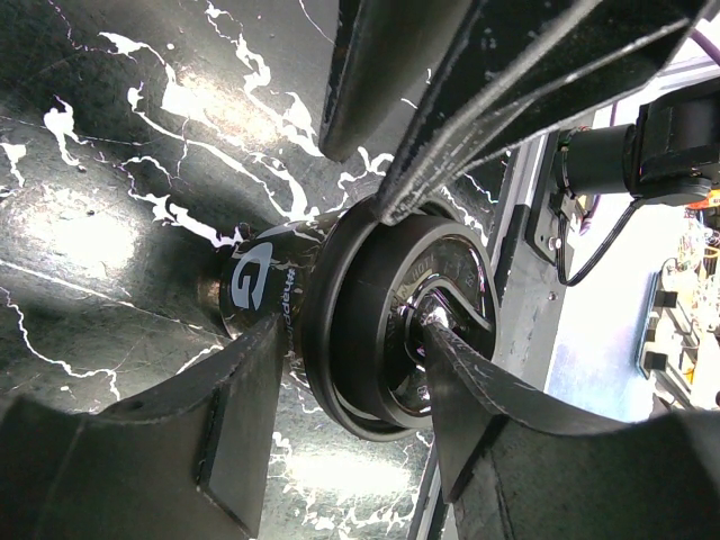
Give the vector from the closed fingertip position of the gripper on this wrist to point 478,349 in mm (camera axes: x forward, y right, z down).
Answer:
(19, 47, 10)

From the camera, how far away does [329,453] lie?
262mm

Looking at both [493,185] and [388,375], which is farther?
[493,185]

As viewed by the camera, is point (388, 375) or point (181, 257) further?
point (181, 257)

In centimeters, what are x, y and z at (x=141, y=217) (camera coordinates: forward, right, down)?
(18.2, -9.2, -2.4)

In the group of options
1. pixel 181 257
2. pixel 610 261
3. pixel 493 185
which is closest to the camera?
pixel 181 257

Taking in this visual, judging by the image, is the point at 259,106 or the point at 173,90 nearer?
the point at 173,90

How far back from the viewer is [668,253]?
771mm

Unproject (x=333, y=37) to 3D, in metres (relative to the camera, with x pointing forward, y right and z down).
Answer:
(0.245, -0.016, -0.133)

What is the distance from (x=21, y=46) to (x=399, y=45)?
139 mm

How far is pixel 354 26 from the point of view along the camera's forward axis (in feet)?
0.319

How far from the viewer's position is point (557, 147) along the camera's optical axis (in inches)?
16.66

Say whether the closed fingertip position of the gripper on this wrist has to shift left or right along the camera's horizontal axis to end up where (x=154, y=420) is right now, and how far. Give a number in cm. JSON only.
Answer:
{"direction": "left", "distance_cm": 2.6}

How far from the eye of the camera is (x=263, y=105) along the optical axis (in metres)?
0.218

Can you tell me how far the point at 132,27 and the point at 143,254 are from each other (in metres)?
0.092

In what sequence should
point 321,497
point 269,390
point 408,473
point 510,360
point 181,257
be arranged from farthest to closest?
point 510,360 → point 408,473 → point 321,497 → point 181,257 → point 269,390

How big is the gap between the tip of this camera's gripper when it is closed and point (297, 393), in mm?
110

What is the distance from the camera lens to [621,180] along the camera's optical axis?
39.1 cm

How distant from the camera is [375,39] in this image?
0.324 ft

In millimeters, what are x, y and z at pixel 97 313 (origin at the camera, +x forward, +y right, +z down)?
(173, -105, 16)

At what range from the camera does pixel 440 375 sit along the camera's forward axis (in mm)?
118

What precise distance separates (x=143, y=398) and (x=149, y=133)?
5.56 inches

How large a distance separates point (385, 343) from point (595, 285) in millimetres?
495

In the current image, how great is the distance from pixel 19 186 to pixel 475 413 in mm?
170

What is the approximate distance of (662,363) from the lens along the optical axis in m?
0.715

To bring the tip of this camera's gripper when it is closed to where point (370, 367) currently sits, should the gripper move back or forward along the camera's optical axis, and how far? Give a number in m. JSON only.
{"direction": "back", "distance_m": 0.024}

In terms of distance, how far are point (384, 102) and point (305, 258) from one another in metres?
0.055
